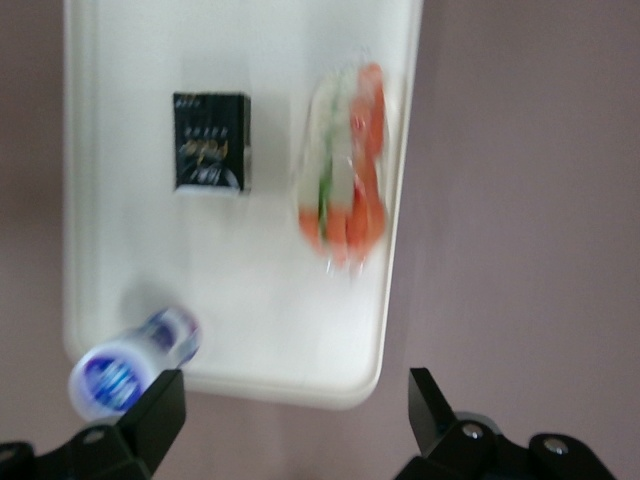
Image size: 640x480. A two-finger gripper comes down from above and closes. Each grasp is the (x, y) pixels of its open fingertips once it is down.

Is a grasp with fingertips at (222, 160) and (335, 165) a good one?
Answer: No

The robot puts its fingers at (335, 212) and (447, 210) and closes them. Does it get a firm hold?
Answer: No

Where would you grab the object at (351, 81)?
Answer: [[288, 161], [396, 162]]

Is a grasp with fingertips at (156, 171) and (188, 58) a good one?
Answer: No

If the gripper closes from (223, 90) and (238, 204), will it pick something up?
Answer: Yes

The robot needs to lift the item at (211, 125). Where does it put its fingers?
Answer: [[207, 202], [242, 89]]

